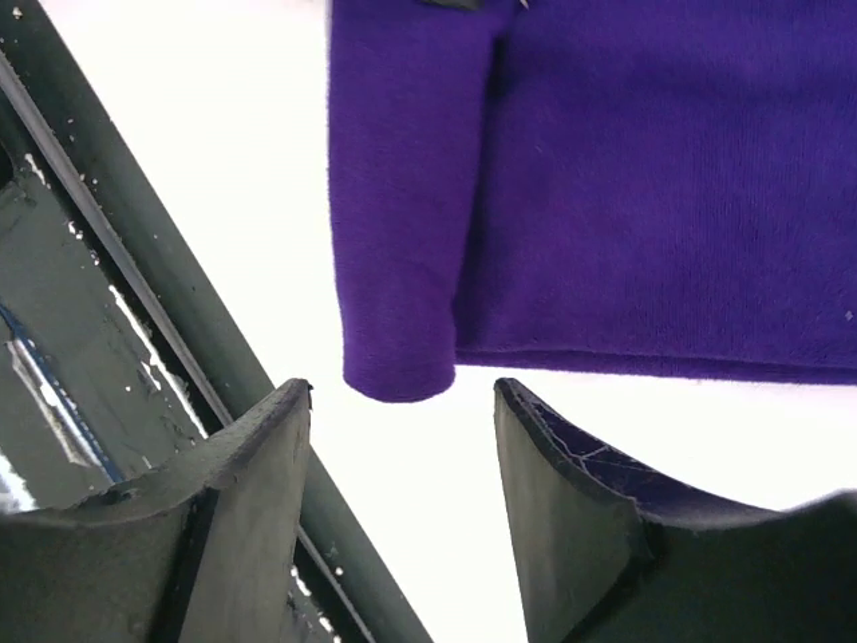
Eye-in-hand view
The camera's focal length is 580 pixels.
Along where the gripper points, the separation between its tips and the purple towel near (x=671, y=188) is 7.0cm.
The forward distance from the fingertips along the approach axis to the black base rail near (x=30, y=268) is 10.9cm.
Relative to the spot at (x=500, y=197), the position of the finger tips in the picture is lower.
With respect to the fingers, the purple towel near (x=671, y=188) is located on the right.
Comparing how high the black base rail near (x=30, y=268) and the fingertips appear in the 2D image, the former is higher.
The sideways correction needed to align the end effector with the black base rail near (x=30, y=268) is 17.5cm to the left.
